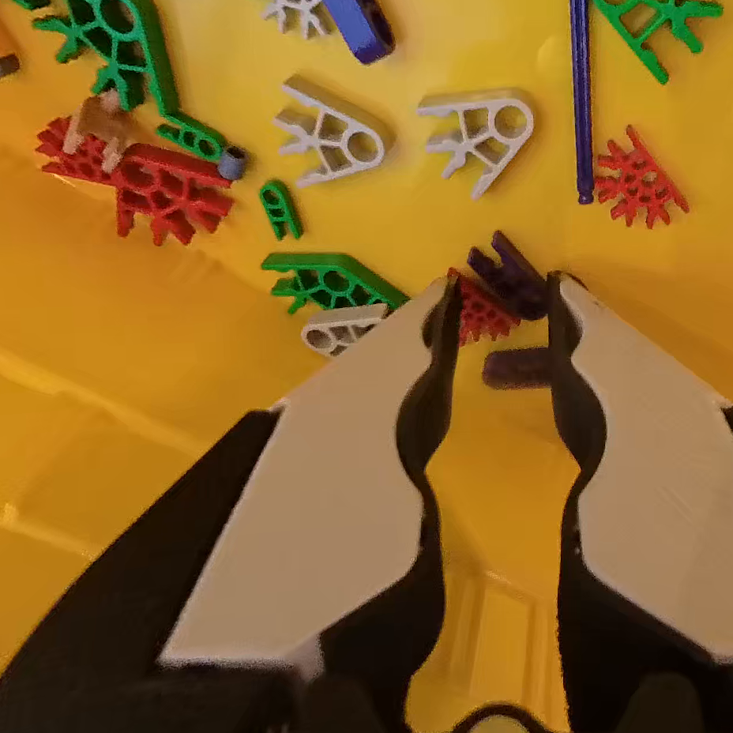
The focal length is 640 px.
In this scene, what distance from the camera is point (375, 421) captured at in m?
0.096

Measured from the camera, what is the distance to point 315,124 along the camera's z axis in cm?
14.1

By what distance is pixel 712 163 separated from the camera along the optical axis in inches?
4.73

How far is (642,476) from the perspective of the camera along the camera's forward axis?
0.258 ft

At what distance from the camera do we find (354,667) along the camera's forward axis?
69 millimetres

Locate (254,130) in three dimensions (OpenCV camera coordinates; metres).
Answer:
(-0.022, -0.052, 0.149)

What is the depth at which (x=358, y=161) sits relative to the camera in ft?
0.459

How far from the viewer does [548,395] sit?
0.175 m

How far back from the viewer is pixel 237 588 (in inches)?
2.97

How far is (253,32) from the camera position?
0.135 meters

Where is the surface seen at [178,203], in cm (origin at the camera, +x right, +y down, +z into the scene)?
(-4.1, -3.9, 16.2)
